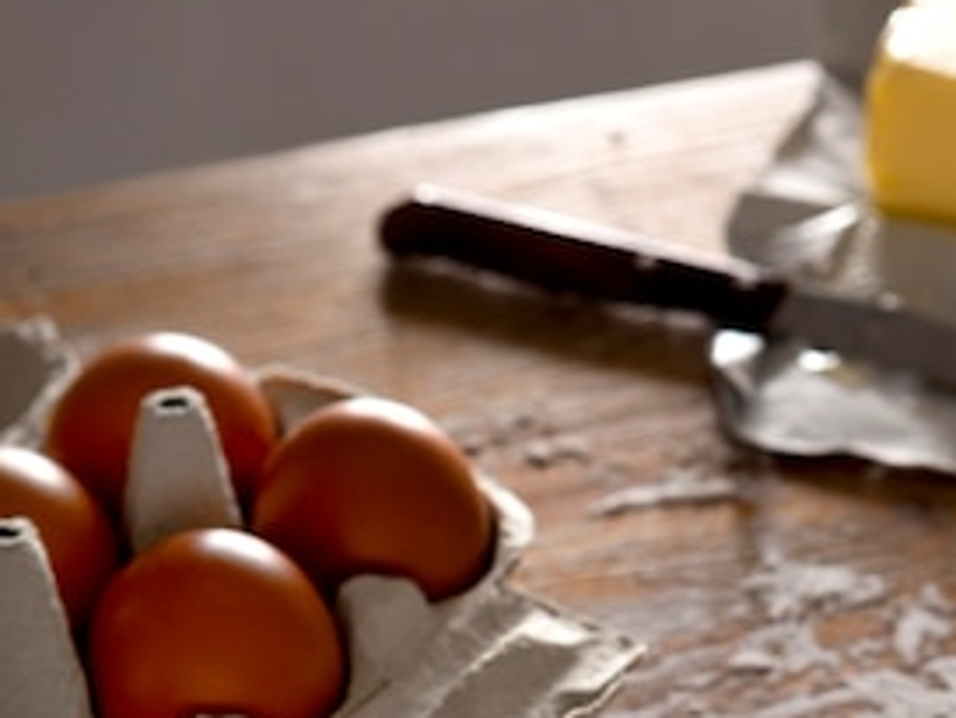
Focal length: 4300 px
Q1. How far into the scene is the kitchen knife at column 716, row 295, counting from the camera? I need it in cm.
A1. 107.8 cm.

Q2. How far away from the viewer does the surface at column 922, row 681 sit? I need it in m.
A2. 0.973 m.

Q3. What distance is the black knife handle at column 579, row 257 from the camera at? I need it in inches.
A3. 43.3 in.

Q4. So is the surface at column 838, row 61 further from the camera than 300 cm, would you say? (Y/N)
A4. N.

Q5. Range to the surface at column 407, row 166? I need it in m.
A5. 1.160 m.

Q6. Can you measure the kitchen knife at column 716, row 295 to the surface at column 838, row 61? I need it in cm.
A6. 13.5 cm.

